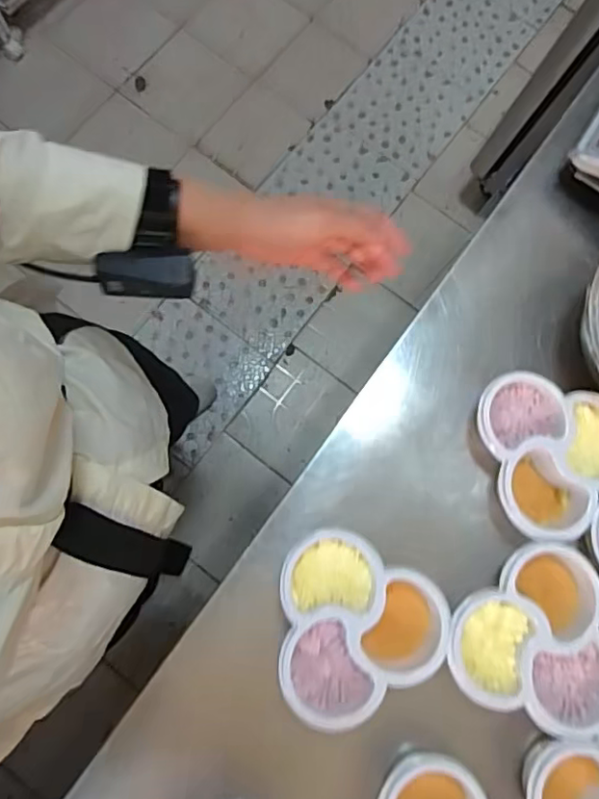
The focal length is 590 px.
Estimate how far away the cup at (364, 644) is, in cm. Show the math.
Edge pixels: (342, 529), (342, 733)
Real span ≈ 17.1 cm
Span in pixels = 733 - 529 = 204 px
Distance = focal length * real span / span in pixels = 590 * 17.1 / 204 = 49.5 cm
